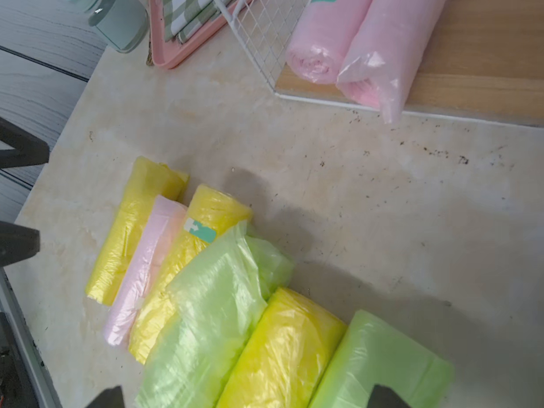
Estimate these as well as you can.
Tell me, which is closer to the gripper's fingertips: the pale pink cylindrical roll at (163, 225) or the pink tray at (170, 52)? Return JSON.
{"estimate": "pale pink cylindrical roll"}
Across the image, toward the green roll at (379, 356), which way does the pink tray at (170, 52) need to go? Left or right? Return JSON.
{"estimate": "right"}
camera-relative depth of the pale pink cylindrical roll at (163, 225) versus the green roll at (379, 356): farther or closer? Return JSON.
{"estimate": "farther"}
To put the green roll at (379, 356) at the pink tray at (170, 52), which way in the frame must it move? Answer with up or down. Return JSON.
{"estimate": "up"}
